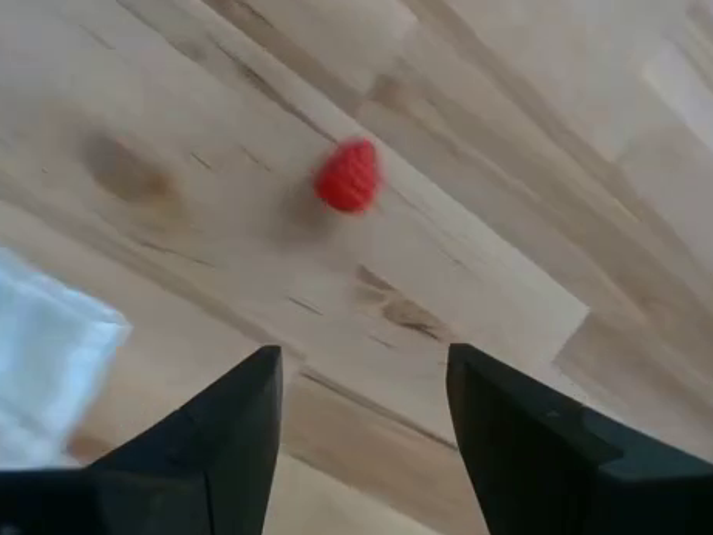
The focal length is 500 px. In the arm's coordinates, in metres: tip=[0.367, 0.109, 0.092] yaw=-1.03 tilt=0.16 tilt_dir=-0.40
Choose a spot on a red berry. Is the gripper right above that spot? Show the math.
Red berry: pixel (347, 184)
Spot straight below the gripper: (317, 261)
Offset right in the picture ≈ 0.008 m
Offset up in the picture ≈ 0.033 m
Picture right, in the arm's axes = (cos(yaw), sin(yaw)) = (cos(-1.03), sin(-1.03)) = (0.515, -0.857)
Picture up, in the arm's axes = (-sin(yaw), cos(yaw)) = (0.857, 0.515)
Move = offset right × picture right + offset up × picture up = 0.008 × (0.515, -0.857) + 0.033 × (0.857, 0.515) = (0.032, 0.010) m
New position = tip + move = (0.367, 0.109) + (0.032, 0.010) = (0.399, 0.119) m
Length of the move = √(0.032² + 0.010²) = 0.034 m
Lined up (within 0.02 m)? 0.034 ≥ 0.02, so no
